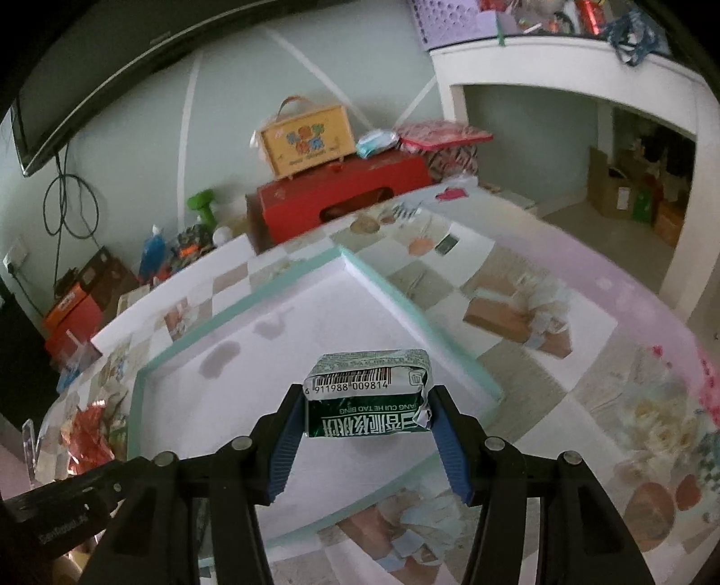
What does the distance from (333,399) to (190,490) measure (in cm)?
6.5

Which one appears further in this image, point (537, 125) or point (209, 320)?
point (537, 125)

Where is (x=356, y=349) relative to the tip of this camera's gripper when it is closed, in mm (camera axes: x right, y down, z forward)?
(-8, -10, 98)

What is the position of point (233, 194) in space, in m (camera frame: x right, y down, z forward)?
(-0.335, -0.317, 0.604)

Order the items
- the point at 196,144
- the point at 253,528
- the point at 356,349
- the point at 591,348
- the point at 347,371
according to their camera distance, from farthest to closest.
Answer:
the point at 196,144, the point at 356,349, the point at 591,348, the point at 347,371, the point at 253,528

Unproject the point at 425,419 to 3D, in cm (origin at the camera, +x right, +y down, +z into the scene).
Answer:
(2.3, 3.9, 9.9)

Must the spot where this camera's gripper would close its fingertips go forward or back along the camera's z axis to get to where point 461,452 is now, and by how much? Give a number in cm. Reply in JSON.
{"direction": "back", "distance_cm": 5.7}

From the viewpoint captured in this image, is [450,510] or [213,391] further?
[213,391]

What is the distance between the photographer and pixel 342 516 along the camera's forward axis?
12.4 centimetres

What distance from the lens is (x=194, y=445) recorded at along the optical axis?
19.3cm

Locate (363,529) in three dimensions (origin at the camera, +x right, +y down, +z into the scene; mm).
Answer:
(-1, 127, 131)

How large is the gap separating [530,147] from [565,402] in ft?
3.711

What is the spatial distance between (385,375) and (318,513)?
112 millimetres

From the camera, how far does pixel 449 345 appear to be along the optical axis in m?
0.174

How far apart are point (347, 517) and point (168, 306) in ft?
1.399

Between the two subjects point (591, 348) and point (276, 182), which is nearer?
point (591, 348)

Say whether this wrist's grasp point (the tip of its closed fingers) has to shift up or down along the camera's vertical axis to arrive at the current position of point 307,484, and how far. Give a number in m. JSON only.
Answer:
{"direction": "down", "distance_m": 0.073}

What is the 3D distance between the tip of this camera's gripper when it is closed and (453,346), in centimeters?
7.2

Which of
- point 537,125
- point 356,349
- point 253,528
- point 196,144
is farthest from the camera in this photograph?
point 537,125

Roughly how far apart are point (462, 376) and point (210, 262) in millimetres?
406

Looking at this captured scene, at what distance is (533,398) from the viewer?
6.05 inches

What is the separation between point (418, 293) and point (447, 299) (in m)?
0.030

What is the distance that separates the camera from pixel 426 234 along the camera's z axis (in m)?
0.305

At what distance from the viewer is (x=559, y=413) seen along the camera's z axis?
0.140 m

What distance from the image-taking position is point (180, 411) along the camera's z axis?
0.738 feet

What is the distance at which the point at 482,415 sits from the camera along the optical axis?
6.12 inches

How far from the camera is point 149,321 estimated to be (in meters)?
0.361
